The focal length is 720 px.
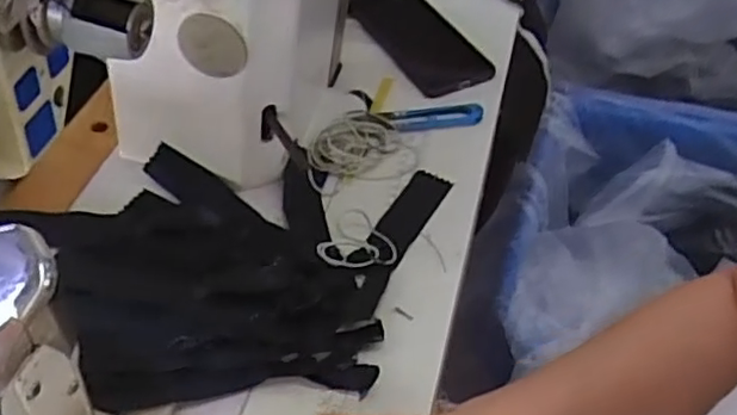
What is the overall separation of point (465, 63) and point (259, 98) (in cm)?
25.2

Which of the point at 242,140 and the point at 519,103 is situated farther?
the point at 519,103

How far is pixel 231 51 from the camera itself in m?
0.475

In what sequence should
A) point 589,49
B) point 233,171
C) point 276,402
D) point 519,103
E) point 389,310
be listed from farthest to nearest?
point 589,49
point 519,103
point 233,171
point 389,310
point 276,402

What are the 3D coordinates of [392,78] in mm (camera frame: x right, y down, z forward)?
(24, -125, 703)

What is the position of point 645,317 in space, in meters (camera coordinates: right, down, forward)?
(0.170, 0.068, 0.444)

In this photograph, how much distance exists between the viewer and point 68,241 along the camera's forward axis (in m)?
0.511

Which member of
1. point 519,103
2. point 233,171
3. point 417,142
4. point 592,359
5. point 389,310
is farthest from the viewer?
point 519,103

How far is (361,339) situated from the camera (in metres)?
0.481

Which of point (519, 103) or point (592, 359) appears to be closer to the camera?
point (592, 359)

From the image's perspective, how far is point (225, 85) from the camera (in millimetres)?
498

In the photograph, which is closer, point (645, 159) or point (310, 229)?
point (310, 229)

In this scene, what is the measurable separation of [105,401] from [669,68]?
96.6 centimetres

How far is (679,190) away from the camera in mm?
879

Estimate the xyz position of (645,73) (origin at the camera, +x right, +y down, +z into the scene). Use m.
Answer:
(0.412, -0.200, 1.078)

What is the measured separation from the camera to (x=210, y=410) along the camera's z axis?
45.2 cm

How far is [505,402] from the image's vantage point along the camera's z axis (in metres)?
0.386

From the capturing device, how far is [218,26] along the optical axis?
46.1 centimetres

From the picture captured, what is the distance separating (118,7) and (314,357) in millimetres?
306

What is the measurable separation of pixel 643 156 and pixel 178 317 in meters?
0.691

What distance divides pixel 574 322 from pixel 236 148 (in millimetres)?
360

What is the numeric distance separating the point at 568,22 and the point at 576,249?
0.485 metres

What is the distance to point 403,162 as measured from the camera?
616 mm
